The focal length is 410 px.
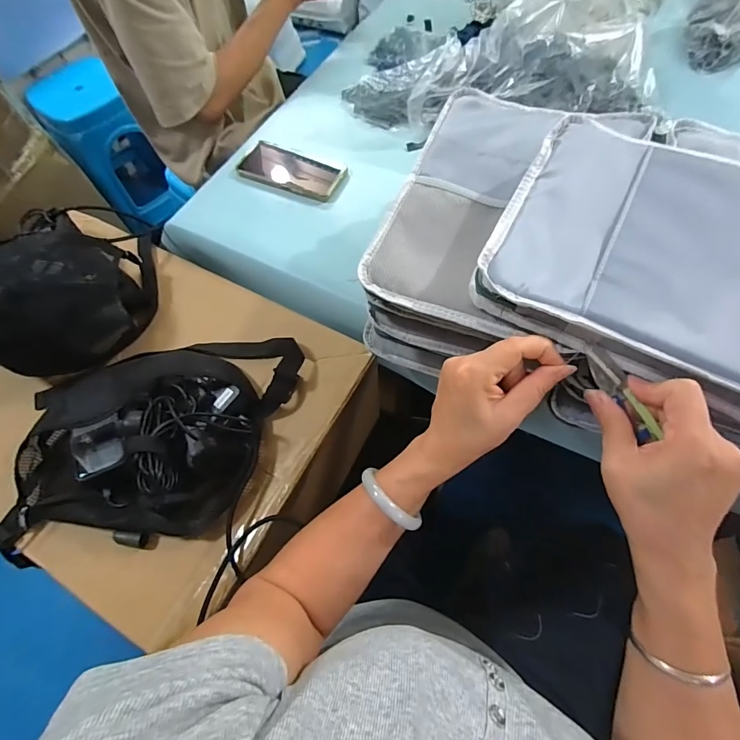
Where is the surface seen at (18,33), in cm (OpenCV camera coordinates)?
(-99.7, -95.6, 117.0)

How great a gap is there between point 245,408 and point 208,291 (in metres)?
0.217

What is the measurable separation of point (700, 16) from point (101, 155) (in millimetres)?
1520

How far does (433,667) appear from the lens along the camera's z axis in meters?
0.256

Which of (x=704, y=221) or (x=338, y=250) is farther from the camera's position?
(x=338, y=250)

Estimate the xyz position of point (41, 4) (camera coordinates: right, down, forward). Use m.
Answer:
(-0.942, -1.050, 1.182)

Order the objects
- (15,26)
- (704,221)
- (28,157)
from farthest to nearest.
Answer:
(15,26) → (28,157) → (704,221)

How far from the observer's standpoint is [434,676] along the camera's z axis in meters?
0.250

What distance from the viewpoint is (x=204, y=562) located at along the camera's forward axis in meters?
0.434

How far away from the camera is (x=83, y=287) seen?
519 mm

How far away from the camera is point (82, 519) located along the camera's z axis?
0.451 meters

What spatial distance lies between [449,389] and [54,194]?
4.229 feet

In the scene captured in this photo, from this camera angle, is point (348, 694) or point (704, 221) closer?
point (348, 694)

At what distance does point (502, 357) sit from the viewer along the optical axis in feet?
0.972

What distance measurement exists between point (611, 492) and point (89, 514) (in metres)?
0.507

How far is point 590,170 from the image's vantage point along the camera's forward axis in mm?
356

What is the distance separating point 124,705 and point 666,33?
3.825 feet

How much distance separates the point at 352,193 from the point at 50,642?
5.035 ft

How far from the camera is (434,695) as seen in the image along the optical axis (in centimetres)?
23.8

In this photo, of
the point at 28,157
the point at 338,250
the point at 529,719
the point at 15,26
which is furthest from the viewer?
the point at 15,26

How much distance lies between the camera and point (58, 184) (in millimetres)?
1115

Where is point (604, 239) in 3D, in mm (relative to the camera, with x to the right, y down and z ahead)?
(190, -106, 328)
